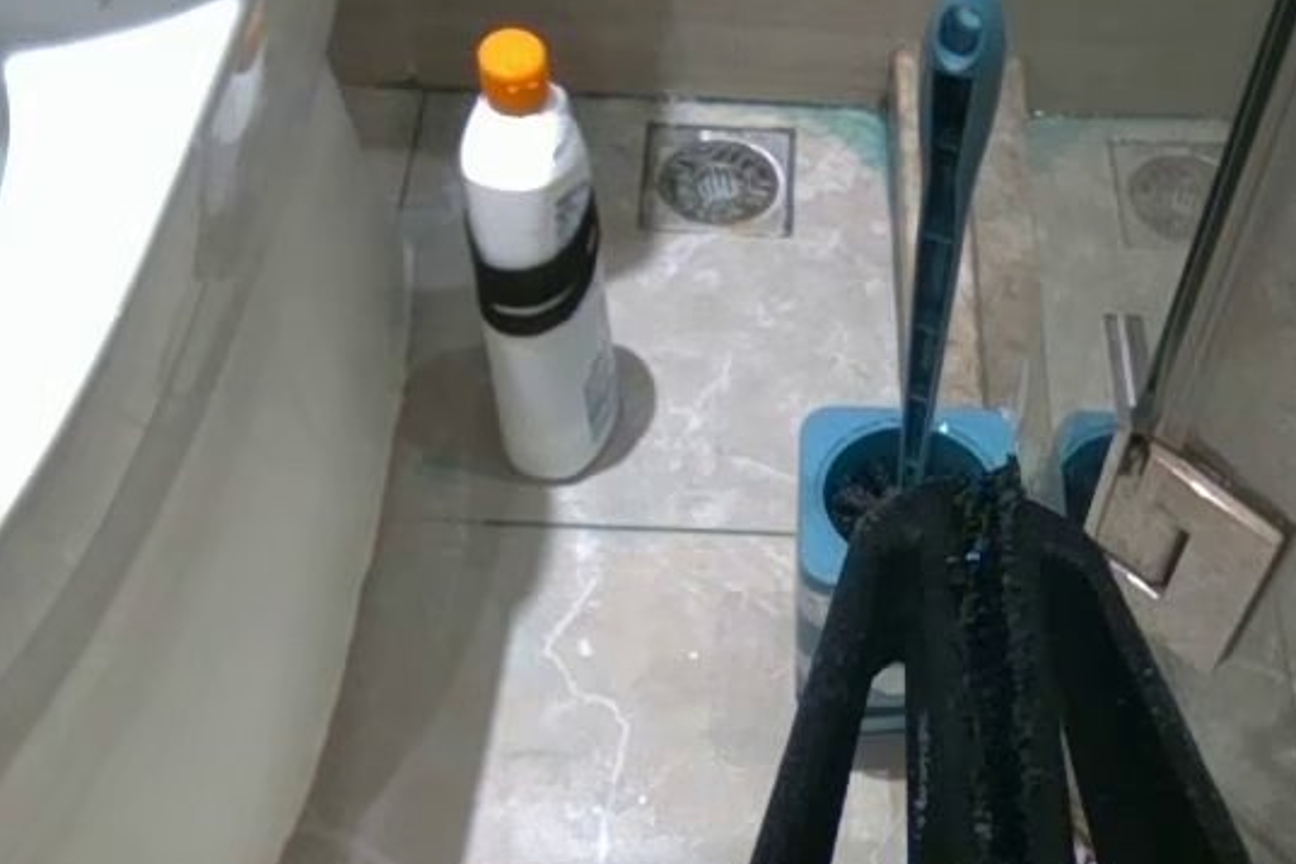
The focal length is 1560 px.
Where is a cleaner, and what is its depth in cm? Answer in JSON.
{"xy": [541, 285], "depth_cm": 70.2}
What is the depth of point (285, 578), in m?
0.700
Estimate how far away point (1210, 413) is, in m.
0.461
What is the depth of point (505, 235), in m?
0.677
